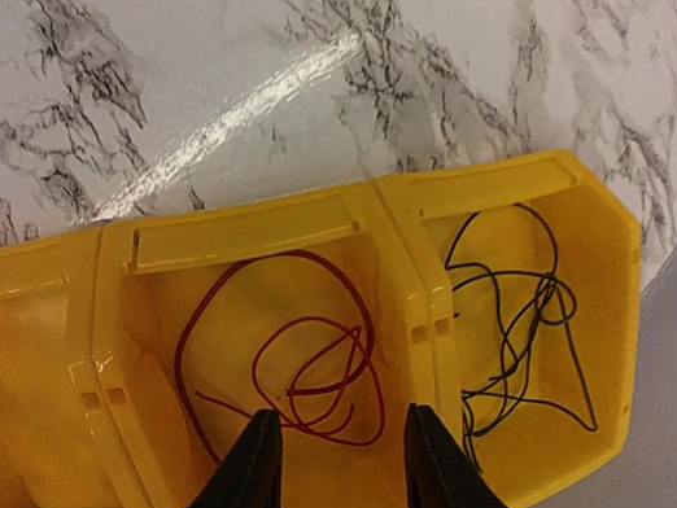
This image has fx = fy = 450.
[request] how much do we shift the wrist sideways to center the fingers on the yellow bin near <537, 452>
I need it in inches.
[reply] right: 4.3
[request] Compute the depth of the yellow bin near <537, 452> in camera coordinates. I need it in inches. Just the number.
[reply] 8.1
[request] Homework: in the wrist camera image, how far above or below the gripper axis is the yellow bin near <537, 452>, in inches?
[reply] down: 5.1
